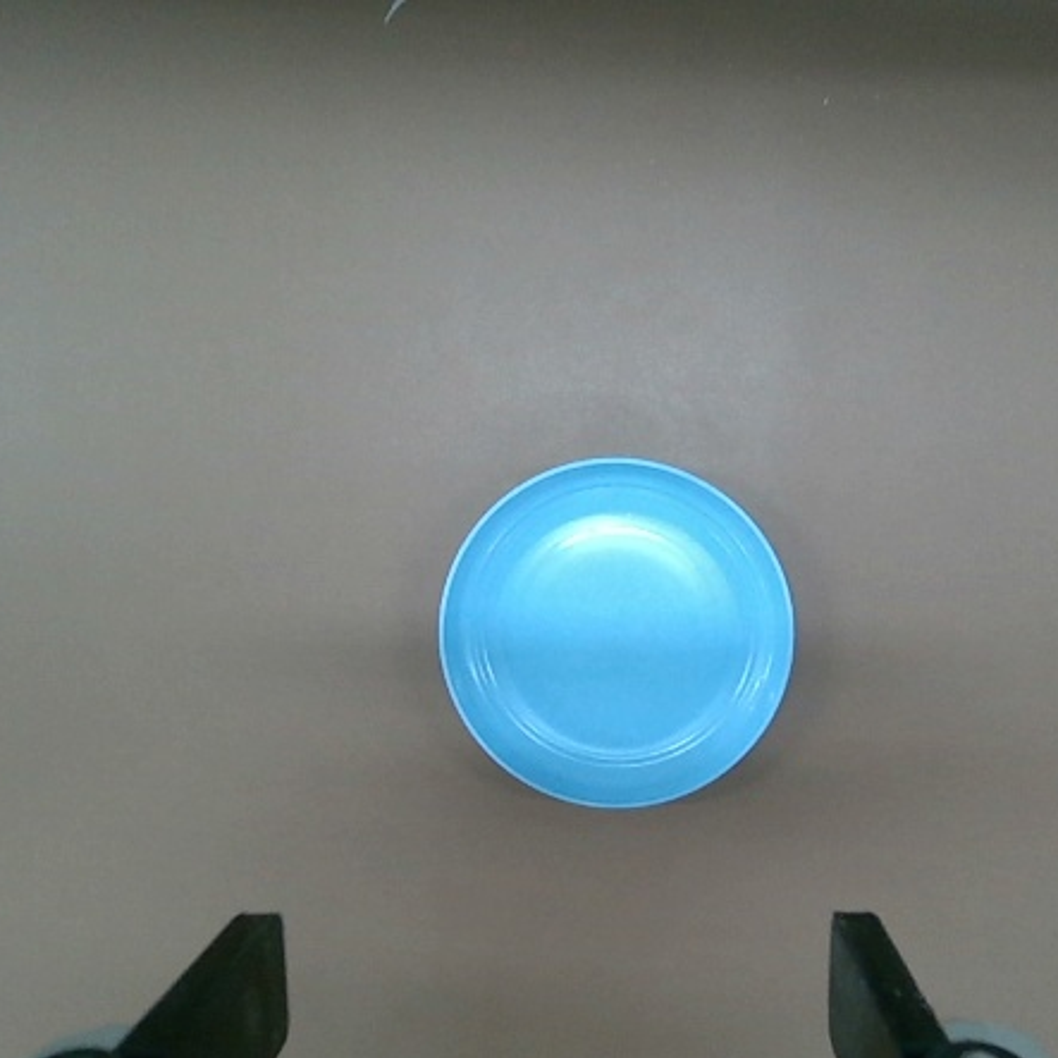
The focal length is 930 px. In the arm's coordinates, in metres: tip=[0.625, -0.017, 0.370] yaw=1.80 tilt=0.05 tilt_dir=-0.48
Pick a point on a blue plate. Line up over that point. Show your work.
Blue plate: at (614, 603)
Spot straight below the gripper: (622, 610)
Offset right in the image ≈ -0.005 m
Offset up in the image ≈ 0.004 m
Image right, in the arm's axes = (cos(yaw), sin(yaw)) = (cos(1.80), sin(1.80)) = (-0.227, 0.974)
Image up, in the arm's axes = (-sin(yaw), cos(yaw)) = (-0.974, -0.227)
Move = offset right × image right + offset up × image up = -0.005 × (-0.227, 0.974) + 0.004 × (-0.974, -0.227) = (-0.003, -0.006) m
Target = tip + move = (0.625, -0.017) + (-0.003, -0.006) = (0.622, -0.023) m
Distance to move = √((-0.003)² + (-0.006)²) = 0.007 m
Already lined up (within 0.02 m)? 0.007 < 0.02, so yes
